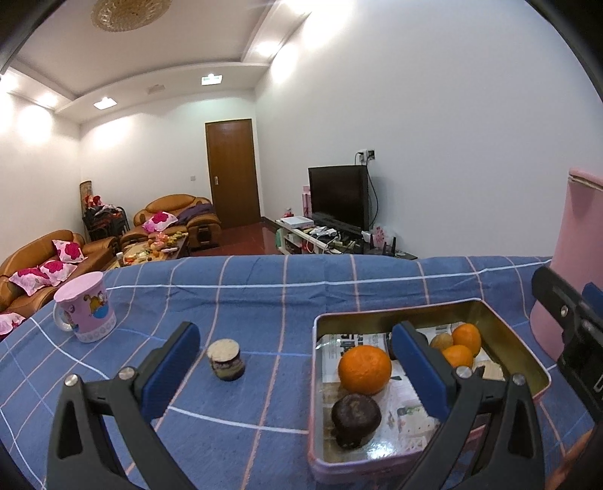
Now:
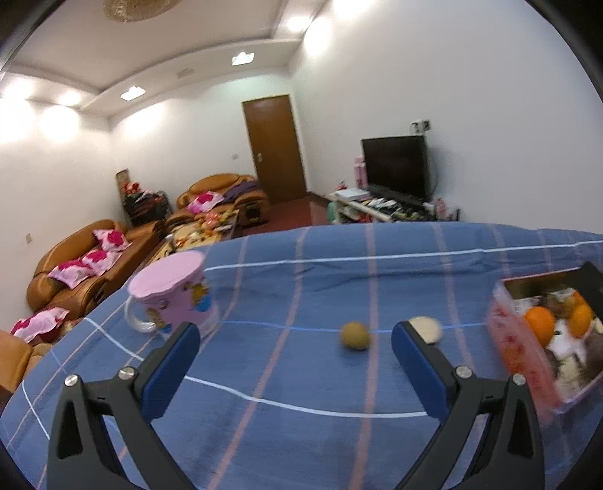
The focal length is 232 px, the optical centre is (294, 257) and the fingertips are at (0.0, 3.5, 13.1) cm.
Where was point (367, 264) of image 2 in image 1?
[215, 292]
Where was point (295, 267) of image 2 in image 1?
[167, 291]
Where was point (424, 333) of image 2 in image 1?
[221, 354]
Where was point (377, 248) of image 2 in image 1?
[225, 279]
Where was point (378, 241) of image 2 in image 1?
[229, 272]
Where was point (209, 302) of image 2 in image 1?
[105, 312]
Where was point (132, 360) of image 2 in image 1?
[55, 351]
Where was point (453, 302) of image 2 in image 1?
[283, 331]
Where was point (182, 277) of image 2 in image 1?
[83, 290]
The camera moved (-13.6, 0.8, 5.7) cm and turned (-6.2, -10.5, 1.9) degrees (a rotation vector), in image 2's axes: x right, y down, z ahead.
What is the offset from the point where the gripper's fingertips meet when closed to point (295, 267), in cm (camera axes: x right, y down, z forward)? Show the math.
In image 1: (167, 291)
Lens distortion: too large to triangulate
Depth by eye ≈ 29.5 cm
Right of the camera = (x - centre x) × depth / focal length = (295 - 294) × 29.5 / 232 = 0.1 cm
Down from the camera = (y - centre y) × depth / focal length = (267 - 257) × 29.5 / 232 = 1.3 cm
From the fingertips = (right, down, depth) - fingertips = (0.1, 1.3, 29.5) - (0.0, 3.5, 13.1) = (0.1, -2.2, 16.4) cm
Between the fingers? no
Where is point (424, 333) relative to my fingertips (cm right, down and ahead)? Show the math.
In image 1: (221, 354)
Lens distortion: too large to triangulate
Depth by eye ≈ 16.2 cm
Right of the camera ≈ 10.7 cm
Down from the camera ≈ 6.3 cm
From the fingertips = (right, down, depth) - fingertips = (10.7, 6.3, 16.2) - (0.0, 3.5, 13.1) = (10.7, 2.8, 3.1) cm
Between the fingers? no
